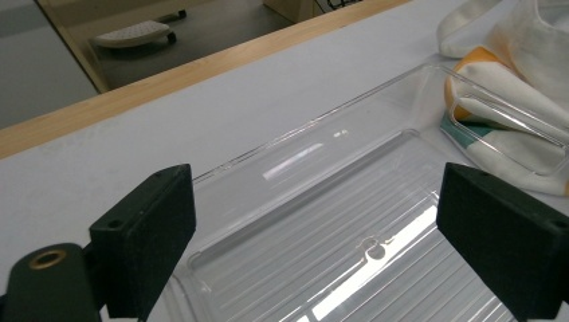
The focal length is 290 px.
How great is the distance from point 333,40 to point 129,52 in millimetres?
1668

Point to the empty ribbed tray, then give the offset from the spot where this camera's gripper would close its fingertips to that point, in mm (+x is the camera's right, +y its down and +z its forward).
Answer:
[322,201], offset (23, 28, 141)

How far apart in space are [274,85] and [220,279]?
24.4 centimetres

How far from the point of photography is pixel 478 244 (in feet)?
0.263

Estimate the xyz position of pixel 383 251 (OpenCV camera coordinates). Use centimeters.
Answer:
(7.5, 6.9, 22.2)

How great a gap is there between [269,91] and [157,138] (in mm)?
142

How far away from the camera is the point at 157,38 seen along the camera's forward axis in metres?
1.680

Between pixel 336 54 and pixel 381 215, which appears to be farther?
pixel 336 54

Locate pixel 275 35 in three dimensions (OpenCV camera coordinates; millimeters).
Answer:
(-16, -215, 499)

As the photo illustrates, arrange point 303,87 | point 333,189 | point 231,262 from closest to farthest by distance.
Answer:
point 231,262 → point 333,189 → point 303,87

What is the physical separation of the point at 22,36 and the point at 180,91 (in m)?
1.087

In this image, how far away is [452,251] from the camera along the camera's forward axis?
8.60 inches

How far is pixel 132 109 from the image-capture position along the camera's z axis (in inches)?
14.28

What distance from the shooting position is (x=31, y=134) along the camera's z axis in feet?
1.209

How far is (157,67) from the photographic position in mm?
1568

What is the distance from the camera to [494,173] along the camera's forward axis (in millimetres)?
251

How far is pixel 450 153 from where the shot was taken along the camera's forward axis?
0.911ft

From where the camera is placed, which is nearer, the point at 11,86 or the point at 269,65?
the point at 269,65
